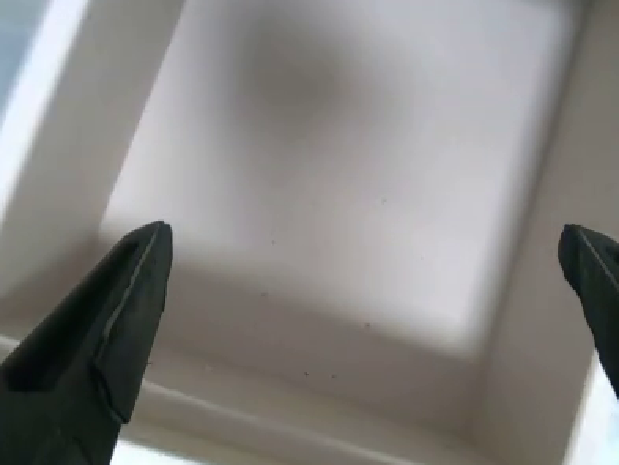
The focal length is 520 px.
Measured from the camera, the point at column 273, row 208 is 402 millimeters away.
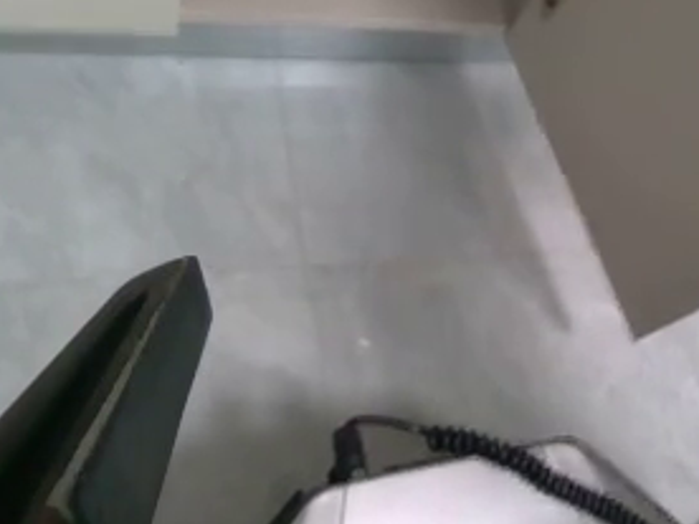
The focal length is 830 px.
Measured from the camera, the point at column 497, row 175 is 1019 millimeters away.
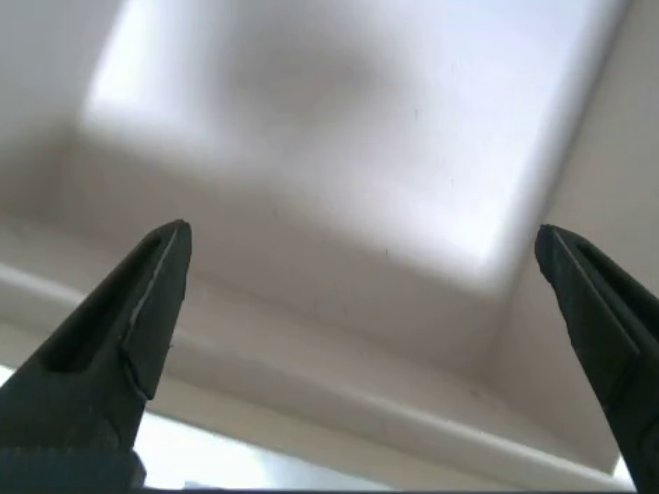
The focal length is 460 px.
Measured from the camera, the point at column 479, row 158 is 330 millimeters away.
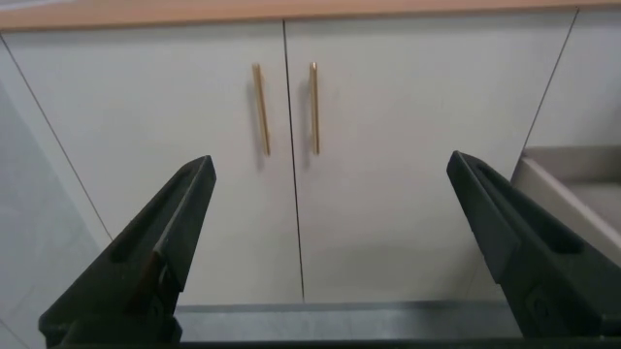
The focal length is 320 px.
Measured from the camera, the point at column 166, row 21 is 397 millimeters away.
